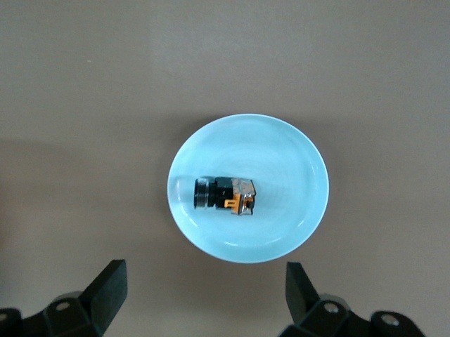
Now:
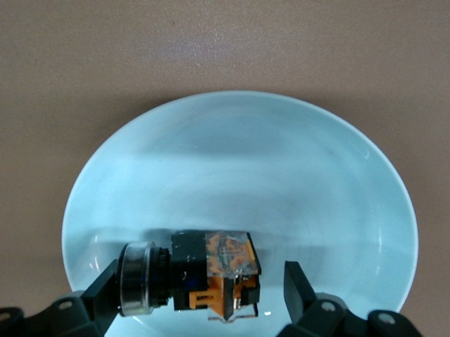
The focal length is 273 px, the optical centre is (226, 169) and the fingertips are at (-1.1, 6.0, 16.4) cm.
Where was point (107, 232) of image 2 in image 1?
[184, 177]
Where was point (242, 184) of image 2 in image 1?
[249, 156]
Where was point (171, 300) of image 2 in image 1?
[214, 205]
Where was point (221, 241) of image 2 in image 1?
[238, 182]
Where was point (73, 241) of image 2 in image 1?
[171, 181]
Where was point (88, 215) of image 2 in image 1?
[178, 169]
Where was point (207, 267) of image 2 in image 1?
[233, 190]
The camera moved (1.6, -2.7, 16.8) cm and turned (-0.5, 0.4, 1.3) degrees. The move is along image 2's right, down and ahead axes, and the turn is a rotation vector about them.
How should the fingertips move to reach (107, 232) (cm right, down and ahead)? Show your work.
Match in image 1: (184, 177)
Lens distortion: small
Without the rotation = (184, 177) rotated by (0.5, -0.4, -1.3) degrees = (182, 176)
Shift in x = 182 - 107 = 75 px
Pixels from centre = 182 - 226 = -44 px
Depth = (focal length × move right - pixels from centre × move ahead) / shift = (273 × 1.6 - (-44) × 16.8) / 75 = (436.8 - (-739.2)) / 75 = 1176 / 75 = 15.7 cm
Right of the camera = (x - centre x) × depth / focal length = (107 - 226) × 15.7 / 273 = -6.8 cm
Down from the camera = (y - centre y) × depth / focal length = (232 - 169) × 15.7 / 273 = 3.6 cm
From the fingertips = (right, down, depth) - fingertips = (-6.8, 3.6, 15.7) - (-1.1, 6.0, 16.4) = (-5.7, -2.4, -0.7) cm
If I closed now, would that point be between the fingertips? no
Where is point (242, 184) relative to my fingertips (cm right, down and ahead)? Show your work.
Match in image 1: (249, 156)
Lens distortion: small
Without the rotation = (249, 156) rotated by (0.5, -0.4, -1.3) degrees = (247, 153)
Shift in y = 153 - 184 = -31 px
Pixels from centre = 153 - 169 = -16 px
Depth = (focal length × move down - pixels from centre × move ahead) / shift = (273 × (-2.7) - (-16) × 16.8) / (-31) = (-737.1 - (-268.8)) / (-31) = -468.3 / (-31) = 15.1 cm
Right of the camera = (x - centre x) × depth / focal length = (242 - 226) × 15.1 / 273 = 0.9 cm
Down from the camera = (y - centre y) × depth / focal length = (184 - 169) × 15.1 / 273 = 0.8 cm
From the fingertips = (right, down, depth) - fingertips = (0.9, 0.8, 15.1) - (-1.1, 6.0, 16.4) = (2.0, -5.2, -1.3) cm
If I closed now, would that point be between the fingertips? no
